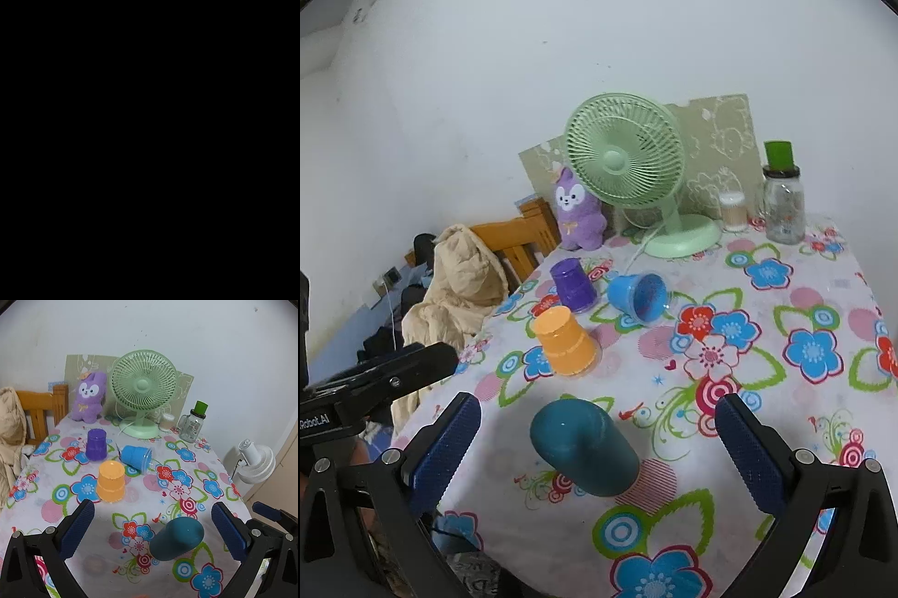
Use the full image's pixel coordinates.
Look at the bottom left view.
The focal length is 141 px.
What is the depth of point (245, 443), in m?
0.703
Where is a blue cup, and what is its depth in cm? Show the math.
Pixel: (136, 458)
Edges: (122, 448), (150, 463)
Apparent span = sqrt((150 - 122)**2 + (463 - 448)**2) = 32 px
Actual span ~ 9.3 cm
Depth = focal length * actual span / apparent span = 141 * 9.3 / 32 = 41.0 cm
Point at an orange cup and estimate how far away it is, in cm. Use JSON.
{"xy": [111, 481], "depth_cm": 26.3}
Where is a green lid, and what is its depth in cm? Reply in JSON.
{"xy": [201, 407], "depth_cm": 53.6}
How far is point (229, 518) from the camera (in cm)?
8.1
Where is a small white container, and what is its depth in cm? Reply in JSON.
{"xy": [166, 421], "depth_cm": 62.2}
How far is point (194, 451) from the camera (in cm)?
57.7
